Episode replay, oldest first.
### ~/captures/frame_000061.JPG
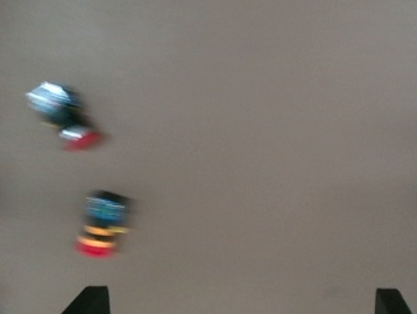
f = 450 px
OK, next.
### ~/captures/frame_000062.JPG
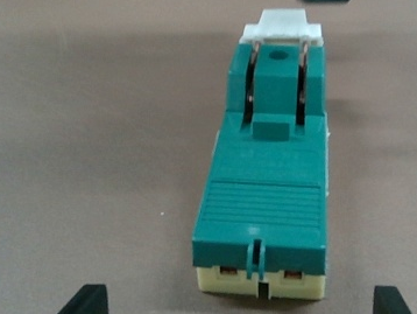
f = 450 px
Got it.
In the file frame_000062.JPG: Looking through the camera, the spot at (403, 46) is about 28.9 centimetres away.
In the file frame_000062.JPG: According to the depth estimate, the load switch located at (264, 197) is 15.5 centimetres from the camera.
